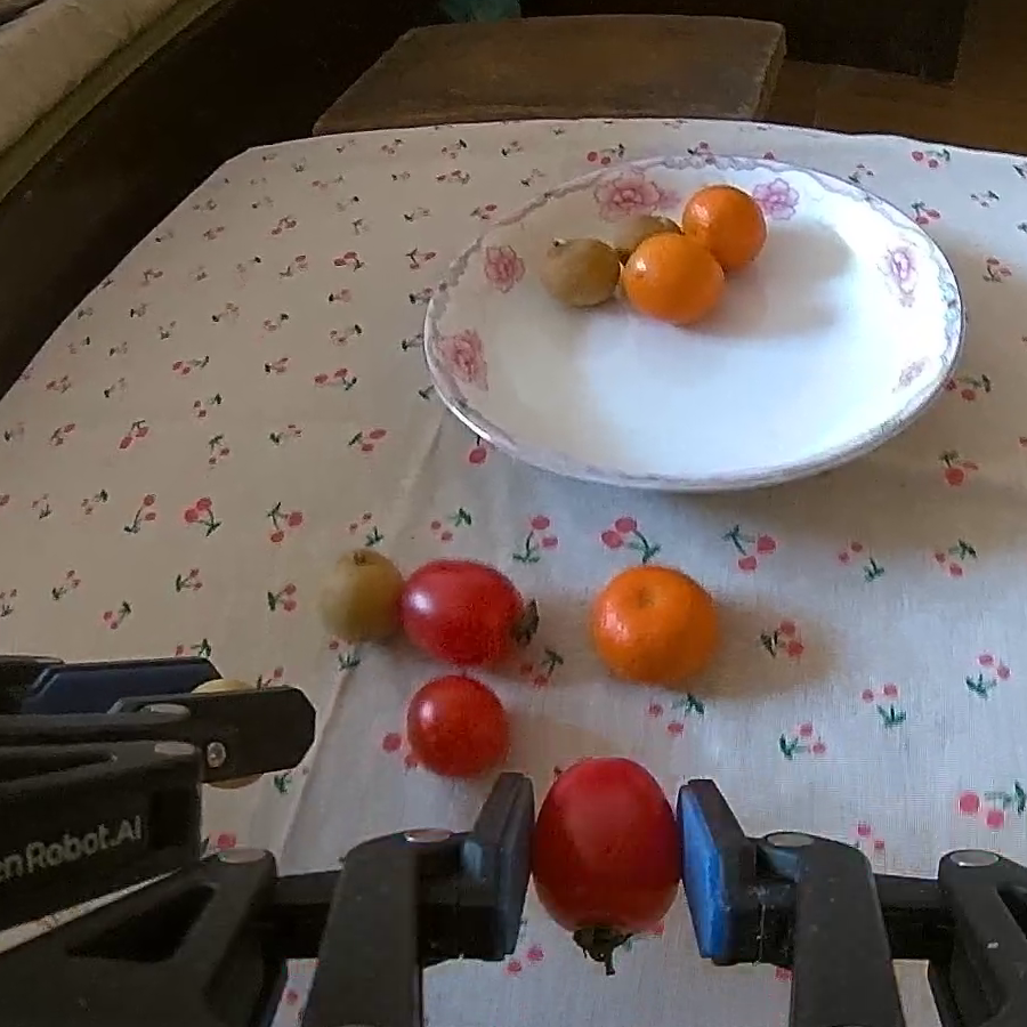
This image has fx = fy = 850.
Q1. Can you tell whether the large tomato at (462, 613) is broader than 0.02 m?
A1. yes

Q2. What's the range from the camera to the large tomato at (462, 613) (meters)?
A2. 0.231 m

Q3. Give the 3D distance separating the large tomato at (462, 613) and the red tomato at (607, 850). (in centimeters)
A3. 12.0 cm

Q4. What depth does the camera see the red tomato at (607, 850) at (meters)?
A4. 0.123 m

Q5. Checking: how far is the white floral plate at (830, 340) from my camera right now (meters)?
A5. 0.291 m

